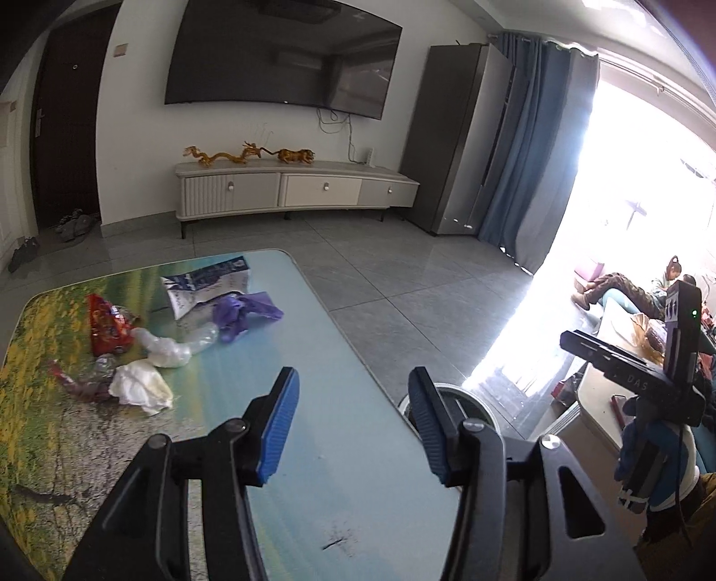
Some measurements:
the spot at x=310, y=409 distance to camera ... 0.27m
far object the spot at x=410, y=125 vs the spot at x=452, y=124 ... the spot at x=410, y=125
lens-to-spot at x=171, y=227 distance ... 1.45m
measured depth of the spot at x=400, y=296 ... 1.33m
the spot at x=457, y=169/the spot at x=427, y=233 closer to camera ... the spot at x=457, y=169
